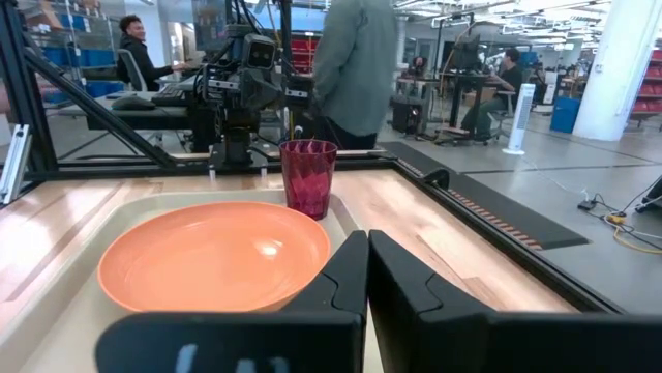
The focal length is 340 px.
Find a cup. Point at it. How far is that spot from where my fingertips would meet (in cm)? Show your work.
Where the fingertips would meet: pixel (365, 247), depth ≈ 10.9 cm
Cup: pixel (306, 154), depth ≈ 49.2 cm
Forward = object depth - fingertip depth = 49.2 - 10.9 = 38.3 cm
Right of the fingertips ≈ -4.8 cm
Down from the fingertips ≈ -6.8 cm
Distance = √(forward² + right² + down²) = √(38.3² + (-4.8)² + (-6.8)²) = 39.2 cm
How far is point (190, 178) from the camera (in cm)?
67.3
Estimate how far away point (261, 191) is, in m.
0.58
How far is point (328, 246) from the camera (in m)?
0.41
